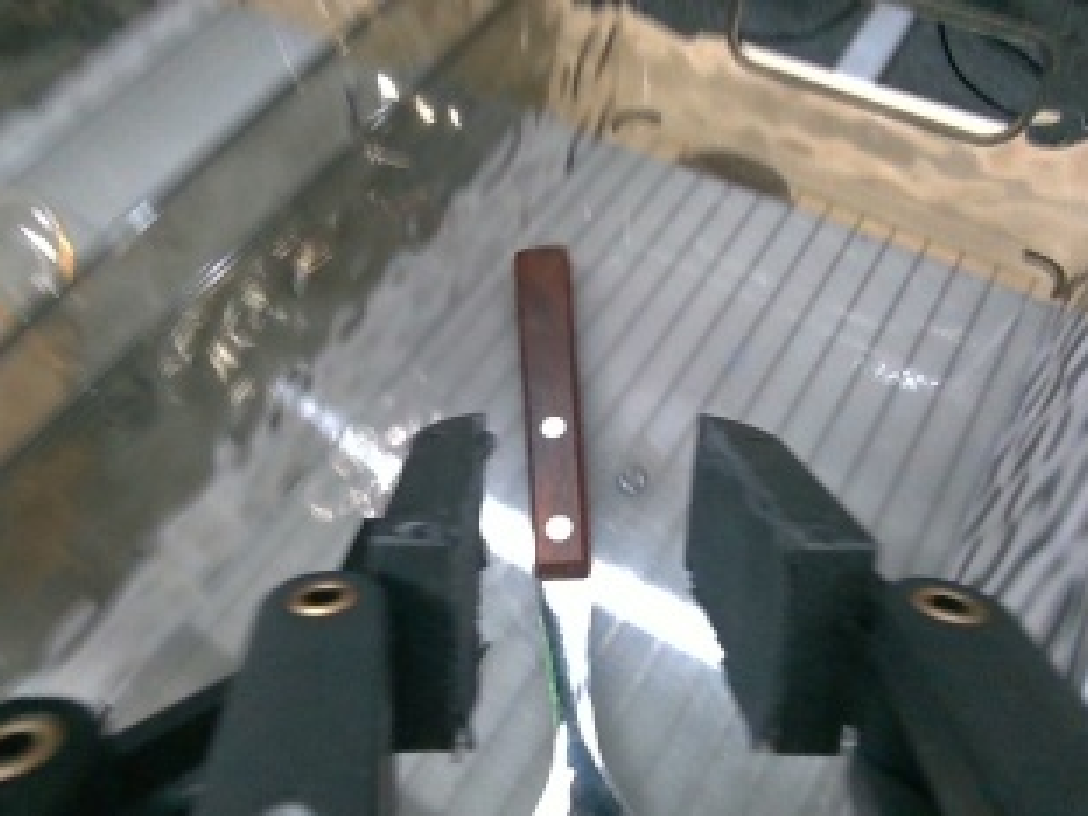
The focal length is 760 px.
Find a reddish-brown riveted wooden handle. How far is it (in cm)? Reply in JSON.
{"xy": [544, 267], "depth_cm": 21.7}
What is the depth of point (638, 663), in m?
0.175
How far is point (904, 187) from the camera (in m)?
0.226
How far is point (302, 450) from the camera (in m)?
0.198
